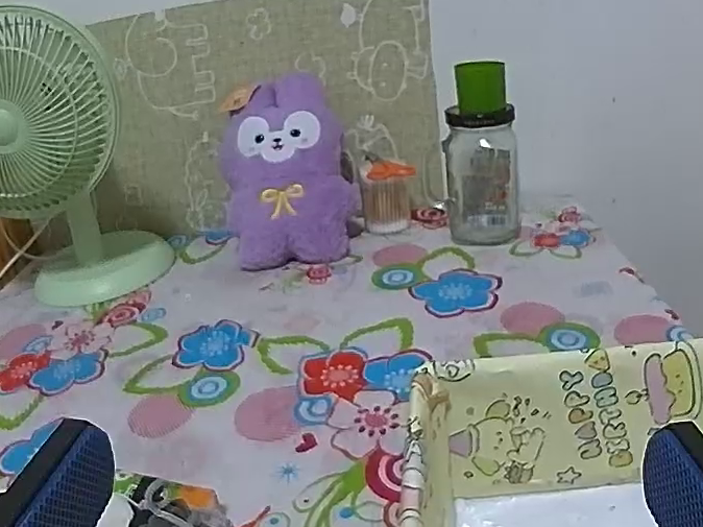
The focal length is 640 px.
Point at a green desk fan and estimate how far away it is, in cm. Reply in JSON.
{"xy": [14, 91], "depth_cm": 51.6}
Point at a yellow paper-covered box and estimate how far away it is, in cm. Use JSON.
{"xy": [494, 425], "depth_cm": 31.1}
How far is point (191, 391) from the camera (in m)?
0.478
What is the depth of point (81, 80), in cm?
53.7
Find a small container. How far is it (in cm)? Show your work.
Position in the image: (483, 181)
Opposite edges: (477, 62), (484, 243)
Size in pixels = sqrt((484 - 477)^2 + (243 - 62)^2) = 181 px
True size: about 18.9 cm
Distance = focal length * true size / size in pixels = 640 * 18.9 / 181 = 66.8 cm
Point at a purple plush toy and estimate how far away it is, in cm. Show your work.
Position in the image: (280, 152)
Opposite edges: (225, 180), (339, 163)
Size in pixels = sqrt((339 - 225)^2 + (180 - 163)^2) = 115 px
True size: about 12.6 cm
Distance = focal length * true size / size in pixels = 640 * 12.6 / 115 = 70.1 cm
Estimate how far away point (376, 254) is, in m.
0.690
